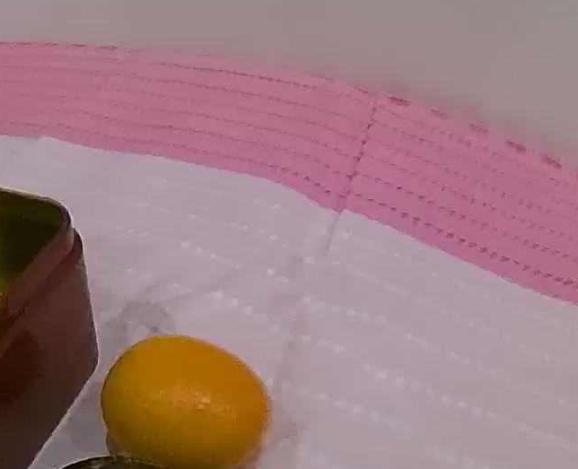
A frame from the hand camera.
How far does the camera sit from the tablecloth at (439,333)? Reply in plain English. -> The distance from the camera to the tablecloth at (439,333) is 19.6 cm.
Give me the direct distance from the orange at (185,402) to the tablecloth at (439,333). Reply in plain English. -> The orange at (185,402) and the tablecloth at (439,333) sit about 10.9 cm from each other.
Could you estimate how far the orange at (185,402) is from the camera? Reply in plain English. -> The orange at (185,402) appears at a camera distance of 12.0 cm.
Give me the range from the camera to the spot at (29,16). Reply in plain English. -> Along the camera's viewing axis, the spot at (29,16) is 39.6 cm out.
Which has the larger distance to the camera, the spot at (478,73) or the spot at (393,464)? Reply in plain English. -> Given the spot at (478,73) and the spot at (393,464), the farther one from the lens is the spot at (478,73).
Please tell me the depth of the spot at (456,242) as seen from the camera. Reply in plain English. -> The scene depth at the spot at (456,242) is 24.6 cm.
Calculate the distance from the spot at (478,84) to the spot at (478,73). Reply in plain English. -> Taking depth into account, the spot at (478,84) and the spot at (478,73) are 0.8 cm apart.
